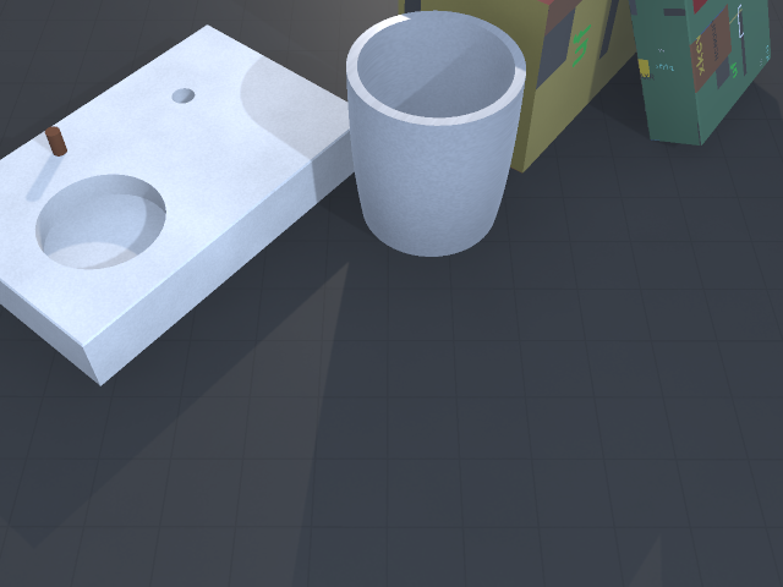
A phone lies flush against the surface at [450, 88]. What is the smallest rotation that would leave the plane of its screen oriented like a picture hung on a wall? Approximately 2 deg.
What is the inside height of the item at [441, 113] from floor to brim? Approximately 5 cm.
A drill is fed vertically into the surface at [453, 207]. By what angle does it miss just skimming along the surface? Approximately 3 deg.
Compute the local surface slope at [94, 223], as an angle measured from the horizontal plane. Approximately 0 deg.
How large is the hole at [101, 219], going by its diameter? Approximately 4 cm.
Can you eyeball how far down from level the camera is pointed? Approximately 52 deg.
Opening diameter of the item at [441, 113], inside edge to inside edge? Approximately 4 cm.
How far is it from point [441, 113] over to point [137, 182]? Approximately 10 cm.
